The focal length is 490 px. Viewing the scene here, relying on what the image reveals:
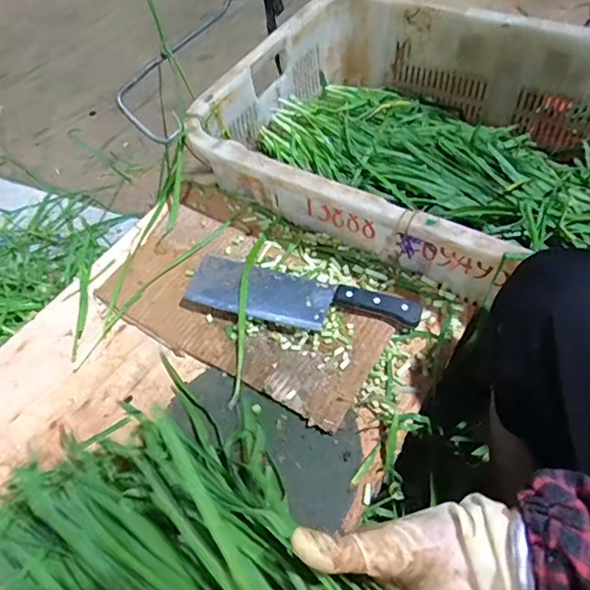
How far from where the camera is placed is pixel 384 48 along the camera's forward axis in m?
0.85

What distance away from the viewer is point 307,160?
0.70m

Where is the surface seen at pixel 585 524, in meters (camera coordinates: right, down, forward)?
(0.165, 0.131, 0.280)

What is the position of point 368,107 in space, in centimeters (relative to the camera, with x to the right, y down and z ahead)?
(12.2, -31.3, 82.3)

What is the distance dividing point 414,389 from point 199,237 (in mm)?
336

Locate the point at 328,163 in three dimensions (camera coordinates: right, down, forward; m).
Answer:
(0.047, -0.188, 0.706)

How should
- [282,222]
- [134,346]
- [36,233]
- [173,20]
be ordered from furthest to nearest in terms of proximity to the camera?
[173,20], [36,233], [282,222], [134,346]

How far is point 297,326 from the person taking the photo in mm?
556

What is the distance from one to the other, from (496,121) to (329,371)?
583 mm

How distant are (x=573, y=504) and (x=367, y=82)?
0.80m

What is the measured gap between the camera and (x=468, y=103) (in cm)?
84.3

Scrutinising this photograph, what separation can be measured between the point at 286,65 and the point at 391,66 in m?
0.20

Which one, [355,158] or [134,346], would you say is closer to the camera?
[134,346]

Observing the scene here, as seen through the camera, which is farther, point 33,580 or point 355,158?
point 355,158

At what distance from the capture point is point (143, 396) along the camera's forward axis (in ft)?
1.77

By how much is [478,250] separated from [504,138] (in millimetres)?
365

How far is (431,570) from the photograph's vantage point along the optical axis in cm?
29.5

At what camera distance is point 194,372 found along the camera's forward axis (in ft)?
1.80

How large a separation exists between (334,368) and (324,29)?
2.051 feet

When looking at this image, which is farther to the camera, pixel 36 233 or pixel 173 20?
pixel 173 20

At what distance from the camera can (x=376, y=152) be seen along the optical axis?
0.70 m

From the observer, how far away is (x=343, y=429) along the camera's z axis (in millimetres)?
497

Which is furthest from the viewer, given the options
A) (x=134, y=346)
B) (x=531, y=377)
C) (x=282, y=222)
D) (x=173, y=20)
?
(x=173, y=20)
